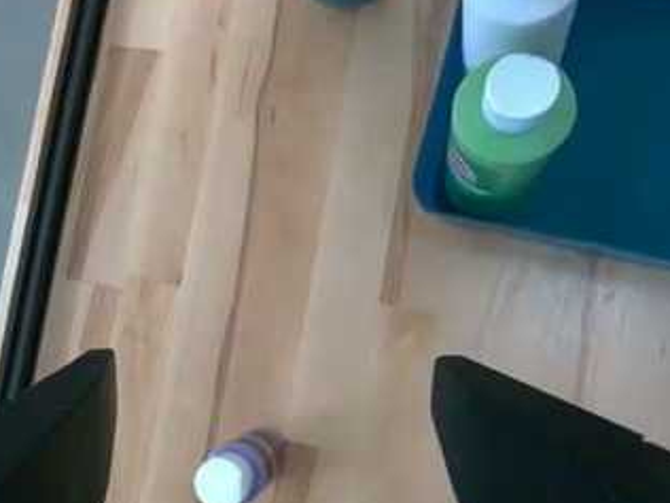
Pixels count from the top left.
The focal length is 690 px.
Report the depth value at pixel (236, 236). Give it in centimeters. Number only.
45.6

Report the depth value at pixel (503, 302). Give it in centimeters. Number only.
43.4

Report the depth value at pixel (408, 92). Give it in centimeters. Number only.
45.6

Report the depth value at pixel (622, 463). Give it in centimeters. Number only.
7.5

